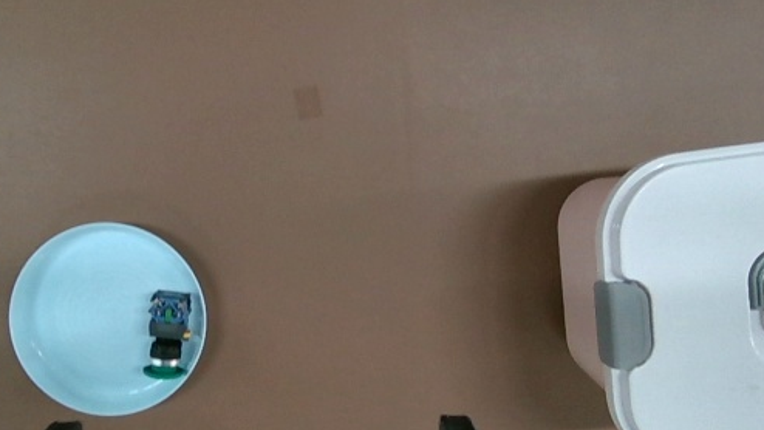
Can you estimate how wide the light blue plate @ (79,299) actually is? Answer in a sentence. The light blue plate @ (79,299) measures 18.3 cm across.
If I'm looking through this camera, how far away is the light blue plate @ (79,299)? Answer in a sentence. The light blue plate @ (79,299) has a depth from the camera of 57.5 cm.
